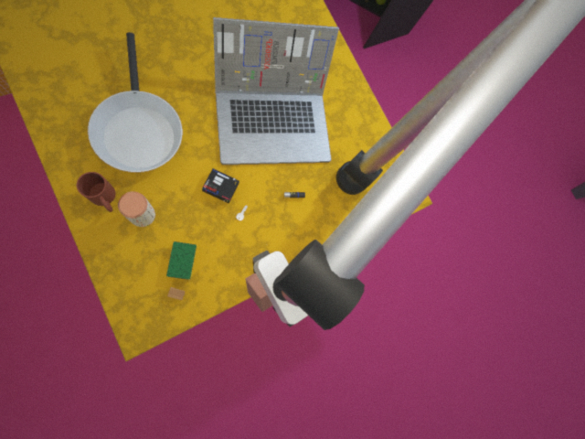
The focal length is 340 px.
i need the depth for the mug near 94,187
Roughly is fine.

Close to 91 cm.

For this image, determine the depth of the pan near 134,126. Roughly is fine.

Somewhere near 97 cm.

Of the spot at pixel 277,118 and the spot at pixel 398,258, which one is farther from the camera?

That's the spot at pixel 398,258.

